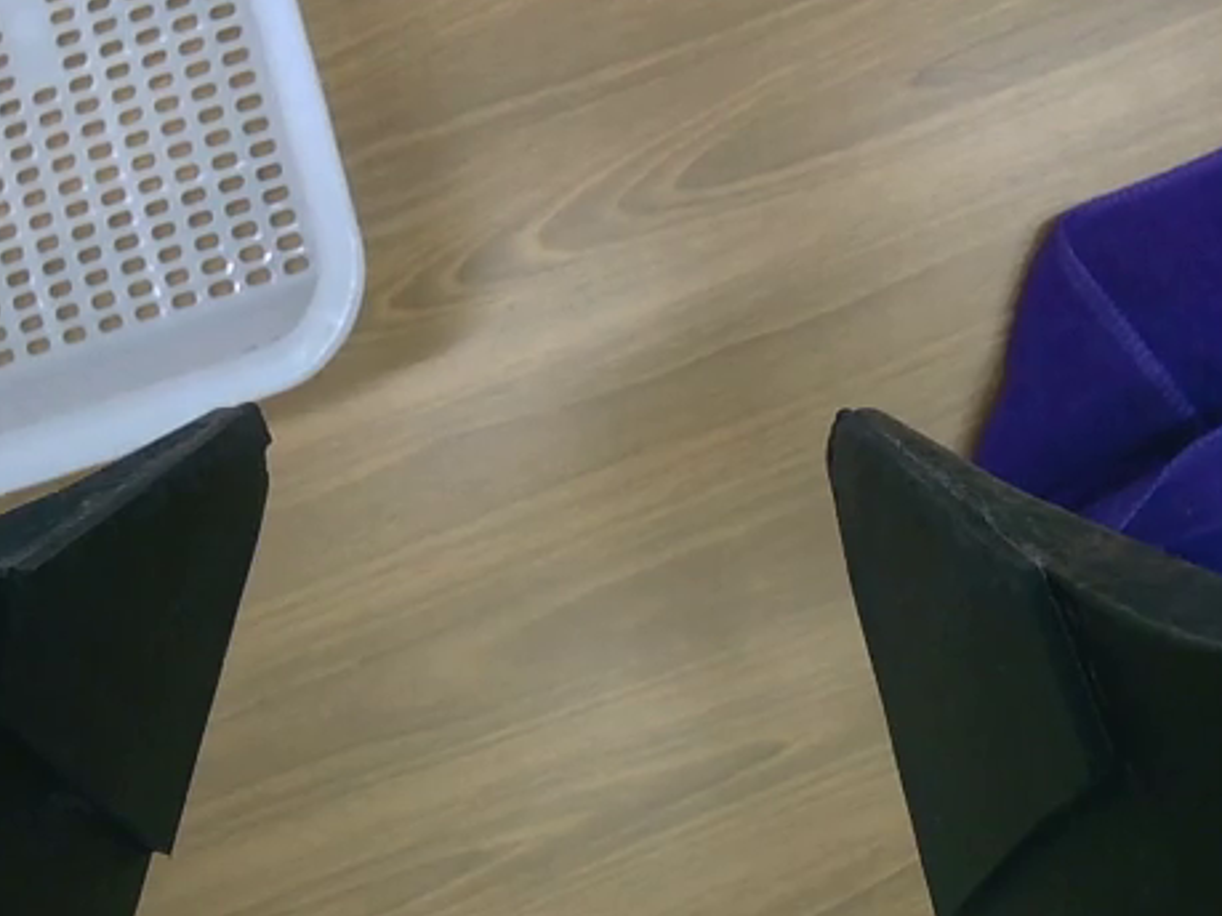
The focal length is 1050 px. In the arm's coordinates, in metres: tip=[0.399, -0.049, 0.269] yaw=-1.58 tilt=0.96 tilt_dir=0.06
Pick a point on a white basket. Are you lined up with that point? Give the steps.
White basket: pixel (328, 235)
Going straight down, the gripper lands at: (636, 405)
Offset right in the picture ≈ -0.083 m
Offset up in the picture ≈ 0.050 m
Picture right, in the arm's axes = (cos(yaw), sin(yaw)) = (cos(-1.58), sin(-1.58)) = (-0.009, -1.000)
Picture up, in the arm's axes = (-sin(yaw), cos(yaw)) = (1.000, -0.009)
Move = offset right * picture right + offset up * picture up = -0.083 * (-0.009, -1.000) + 0.050 * (1.000, -0.009) = (0.051, 0.083) m
Goal = tip + move = (0.399, -0.049) + (0.051, 0.083) = (0.450, 0.034) m
Distance to move = sqrt(0.051^2 + 0.083^2) = 0.097 m
Lined up (within 0.02 m)? 0.097 >= 0.02, so no
